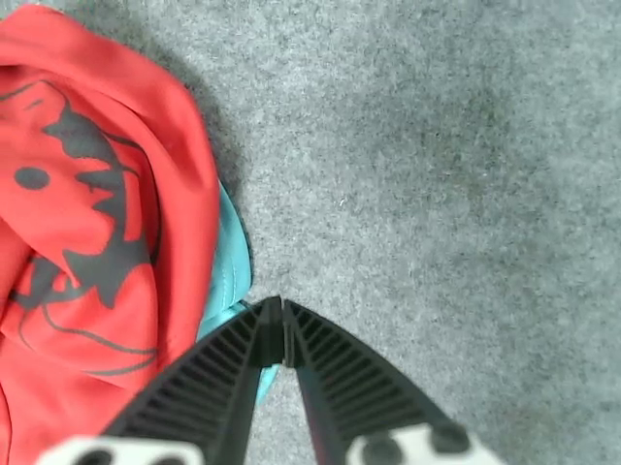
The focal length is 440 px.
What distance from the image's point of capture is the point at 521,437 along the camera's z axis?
0.781ft

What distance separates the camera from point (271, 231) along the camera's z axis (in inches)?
9.08

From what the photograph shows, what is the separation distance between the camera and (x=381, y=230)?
8.98 inches

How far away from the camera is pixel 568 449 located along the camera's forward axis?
0.238m

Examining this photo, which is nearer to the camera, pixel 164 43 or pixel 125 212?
pixel 125 212

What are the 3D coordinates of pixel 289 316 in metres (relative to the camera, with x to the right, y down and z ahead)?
(-0.005, 0.023, 0.122)

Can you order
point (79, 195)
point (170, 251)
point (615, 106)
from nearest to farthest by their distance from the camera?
point (79, 195) → point (170, 251) → point (615, 106)

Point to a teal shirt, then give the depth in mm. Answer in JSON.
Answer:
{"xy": [233, 262], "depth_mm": 223}

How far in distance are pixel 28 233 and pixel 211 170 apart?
0.075 meters

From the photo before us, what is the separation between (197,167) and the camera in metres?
0.198

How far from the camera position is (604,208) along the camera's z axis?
222 millimetres

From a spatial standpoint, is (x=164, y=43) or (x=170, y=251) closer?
(x=170, y=251)

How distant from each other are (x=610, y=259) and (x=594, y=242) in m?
0.012

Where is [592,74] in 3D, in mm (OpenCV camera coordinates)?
(139, -78, 215)

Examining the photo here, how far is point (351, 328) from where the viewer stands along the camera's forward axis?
0.773 ft

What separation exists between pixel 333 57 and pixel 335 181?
0.202ft

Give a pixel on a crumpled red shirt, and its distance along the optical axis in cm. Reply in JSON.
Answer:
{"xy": [97, 213], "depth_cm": 16.7}

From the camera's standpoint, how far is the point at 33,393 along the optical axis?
0.192 m

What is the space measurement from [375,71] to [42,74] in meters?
0.148
